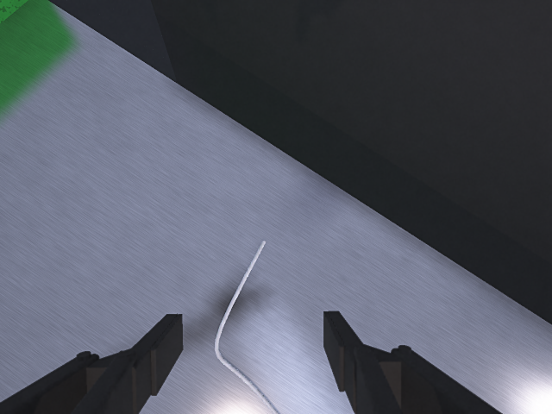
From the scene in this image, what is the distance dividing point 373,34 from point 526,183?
40.0cm

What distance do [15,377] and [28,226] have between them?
0.620 feet

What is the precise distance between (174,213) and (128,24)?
1568 mm

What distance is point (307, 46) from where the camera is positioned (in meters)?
0.590

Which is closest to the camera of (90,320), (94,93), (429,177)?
(90,320)

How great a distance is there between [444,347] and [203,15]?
79.5cm

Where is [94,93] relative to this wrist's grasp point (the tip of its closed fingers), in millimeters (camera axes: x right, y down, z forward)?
(-271, -241, 315)

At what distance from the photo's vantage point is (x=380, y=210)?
1.002 metres

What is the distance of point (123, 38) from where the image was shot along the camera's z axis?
5.000 ft

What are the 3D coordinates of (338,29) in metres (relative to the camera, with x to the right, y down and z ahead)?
(0.107, -0.304, 0.521)

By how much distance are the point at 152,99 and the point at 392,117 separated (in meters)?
0.458

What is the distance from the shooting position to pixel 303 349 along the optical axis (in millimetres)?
418

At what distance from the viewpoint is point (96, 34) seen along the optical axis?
1.632ft

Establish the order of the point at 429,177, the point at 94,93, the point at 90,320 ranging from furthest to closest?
the point at 429,177 > the point at 94,93 > the point at 90,320

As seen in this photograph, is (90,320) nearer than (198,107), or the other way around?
(90,320)

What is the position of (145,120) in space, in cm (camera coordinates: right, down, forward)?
(-20.3, -13.5, 47.2)

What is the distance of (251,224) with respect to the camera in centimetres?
45.1

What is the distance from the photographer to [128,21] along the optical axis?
1549 millimetres

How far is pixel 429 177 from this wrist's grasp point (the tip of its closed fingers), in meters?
0.686

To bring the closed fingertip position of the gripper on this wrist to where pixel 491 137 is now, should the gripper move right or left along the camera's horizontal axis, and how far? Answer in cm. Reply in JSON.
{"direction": "right", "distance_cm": 38.8}

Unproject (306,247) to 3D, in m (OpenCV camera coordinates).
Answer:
(0.046, 0.060, 0.453)

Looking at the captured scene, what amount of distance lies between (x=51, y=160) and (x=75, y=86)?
12.5 centimetres

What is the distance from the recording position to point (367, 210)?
47.7 centimetres

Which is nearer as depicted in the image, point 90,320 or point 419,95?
point 90,320

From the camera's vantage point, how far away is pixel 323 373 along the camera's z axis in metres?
0.414

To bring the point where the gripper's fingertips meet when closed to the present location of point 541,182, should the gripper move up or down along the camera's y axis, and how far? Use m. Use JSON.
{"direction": "up", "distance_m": 0.109}
